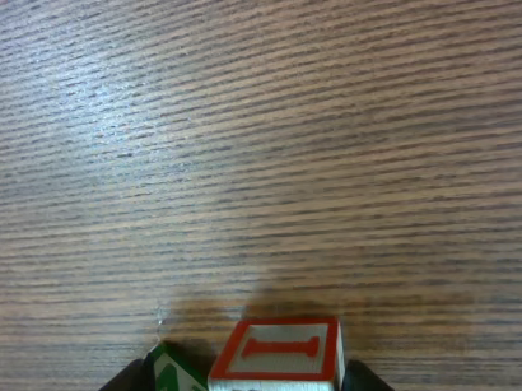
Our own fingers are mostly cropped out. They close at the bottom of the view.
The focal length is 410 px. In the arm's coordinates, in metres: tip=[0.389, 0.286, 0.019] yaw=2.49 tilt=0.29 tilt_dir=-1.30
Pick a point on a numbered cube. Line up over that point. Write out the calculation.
Numbered cube: at (275, 375)
Where the gripper would land: (247, 379)
Error right in the picture ≈ 0.007 m
Error up in the picture ≈ 0.003 m
Picture right, in the arm's axes = (cos(yaw), sin(yaw)) = (cos(2.49), sin(2.49)) = (-0.795, 0.606)
Picture up, in the arm's axes = (-sin(yaw), cos(yaw)) = (-0.606, -0.795)
Move = error right × picture right + error up × picture up = 0.007 × (-0.795, 0.606) + 0.003 × (-0.606, -0.795) = (-0.007, 0.002) m
New position = tip + move = (0.389, 0.286) + (-0.007, 0.002) = (0.382, 0.288) m
Length of the move = √((-0.007)² + 0.002²) = 0.007 m
Already lined up (within 0.02 m)? 0.007 < 0.02, so yes
